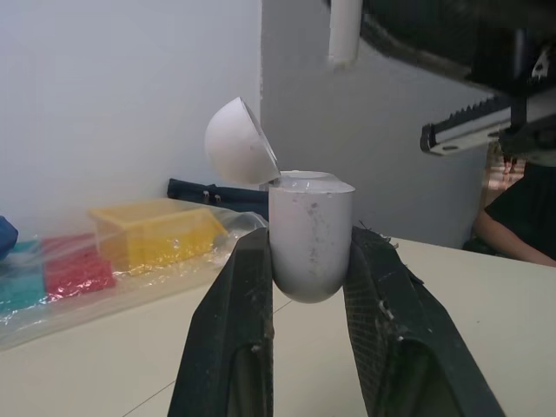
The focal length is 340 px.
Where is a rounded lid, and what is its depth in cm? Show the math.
Position in the image: (238, 149)
Edges: (218, 111), (255, 184)
Size in the image = sqrt((255 - 218)^2 + (184 - 111)^2) = 82 px
Physical size ≈ 1.9 cm
Depth = focal length * physical size / size in the image = 340 * 1.9 / 82 = 7.9 cm
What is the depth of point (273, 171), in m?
0.082
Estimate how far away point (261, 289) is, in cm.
6.8
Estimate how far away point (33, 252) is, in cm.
44.9
